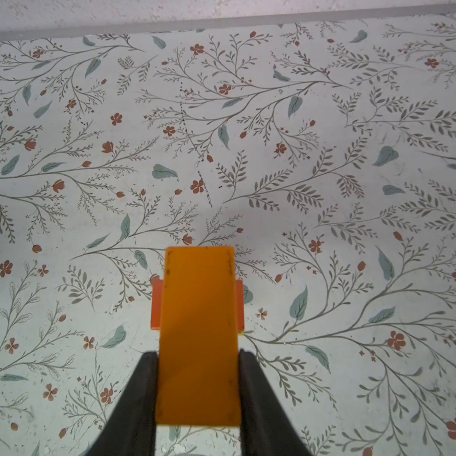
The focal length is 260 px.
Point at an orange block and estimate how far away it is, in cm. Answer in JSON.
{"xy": [199, 350], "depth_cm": 8.9}
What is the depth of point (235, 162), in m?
0.303
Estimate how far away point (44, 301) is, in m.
0.276
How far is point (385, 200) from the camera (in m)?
0.277
